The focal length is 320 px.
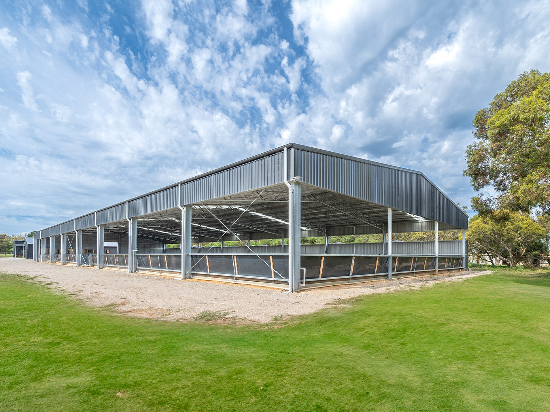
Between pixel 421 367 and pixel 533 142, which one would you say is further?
pixel 533 142

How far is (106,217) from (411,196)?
89.7 feet

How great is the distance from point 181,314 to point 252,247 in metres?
29.9

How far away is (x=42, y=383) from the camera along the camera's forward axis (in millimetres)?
3922

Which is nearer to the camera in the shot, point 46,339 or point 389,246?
point 46,339

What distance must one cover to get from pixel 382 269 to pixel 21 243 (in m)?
86.2

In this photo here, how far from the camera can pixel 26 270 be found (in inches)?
1098

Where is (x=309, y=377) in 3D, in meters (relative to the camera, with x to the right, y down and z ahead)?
(0.44, 2.25, 4.22)

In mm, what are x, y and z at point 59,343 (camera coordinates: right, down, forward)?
(-3872, 2472, 5617)

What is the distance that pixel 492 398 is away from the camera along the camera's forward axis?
12.2 feet

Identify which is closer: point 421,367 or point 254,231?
point 421,367

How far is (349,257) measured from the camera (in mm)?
15402

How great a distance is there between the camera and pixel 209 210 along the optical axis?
22.9 meters

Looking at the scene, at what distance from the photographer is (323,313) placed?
8.61 meters

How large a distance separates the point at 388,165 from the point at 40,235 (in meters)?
58.3

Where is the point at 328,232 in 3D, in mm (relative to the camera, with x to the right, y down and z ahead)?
(5481, 2695, 32924)

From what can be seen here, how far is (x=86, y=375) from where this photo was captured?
4.18 metres

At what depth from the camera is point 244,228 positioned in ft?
118

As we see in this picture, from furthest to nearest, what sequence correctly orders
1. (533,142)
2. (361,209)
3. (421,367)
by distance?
(361,209) → (533,142) → (421,367)

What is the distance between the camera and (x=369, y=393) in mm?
3763

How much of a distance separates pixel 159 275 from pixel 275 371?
19303 millimetres

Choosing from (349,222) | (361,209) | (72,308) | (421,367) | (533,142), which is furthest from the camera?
(349,222)

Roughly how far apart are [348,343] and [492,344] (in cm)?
253
